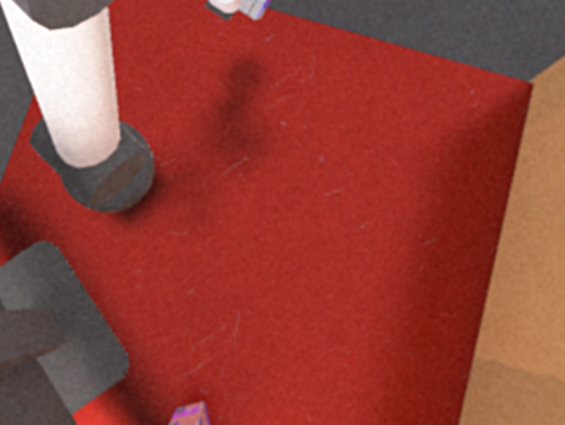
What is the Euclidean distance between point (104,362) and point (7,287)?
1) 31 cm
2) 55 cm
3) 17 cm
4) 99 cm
3)
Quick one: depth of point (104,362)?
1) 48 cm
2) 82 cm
2)
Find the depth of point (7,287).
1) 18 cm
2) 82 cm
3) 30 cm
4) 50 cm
2)
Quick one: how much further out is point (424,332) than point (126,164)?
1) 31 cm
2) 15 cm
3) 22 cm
2)
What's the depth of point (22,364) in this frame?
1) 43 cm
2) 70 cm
2)
